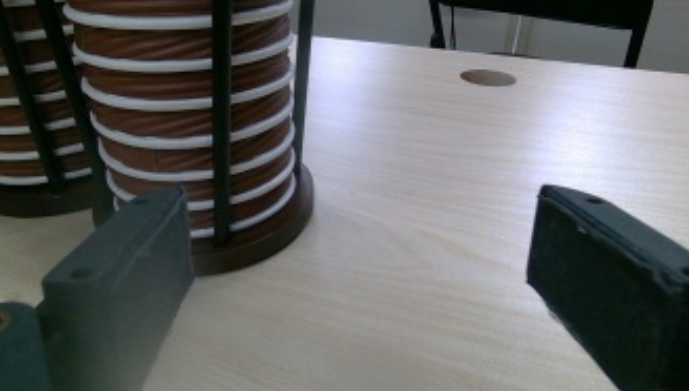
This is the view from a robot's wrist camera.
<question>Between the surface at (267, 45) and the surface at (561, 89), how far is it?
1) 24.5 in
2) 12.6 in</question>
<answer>2</answer>
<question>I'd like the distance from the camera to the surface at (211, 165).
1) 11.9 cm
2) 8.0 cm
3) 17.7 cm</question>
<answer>3</answer>
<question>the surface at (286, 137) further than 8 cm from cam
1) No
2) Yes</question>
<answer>2</answer>
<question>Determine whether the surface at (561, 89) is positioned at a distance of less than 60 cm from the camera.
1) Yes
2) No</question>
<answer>1</answer>
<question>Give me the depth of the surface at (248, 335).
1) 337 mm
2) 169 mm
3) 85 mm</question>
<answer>2</answer>
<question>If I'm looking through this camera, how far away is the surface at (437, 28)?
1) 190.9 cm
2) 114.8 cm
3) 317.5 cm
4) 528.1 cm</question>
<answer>2</answer>
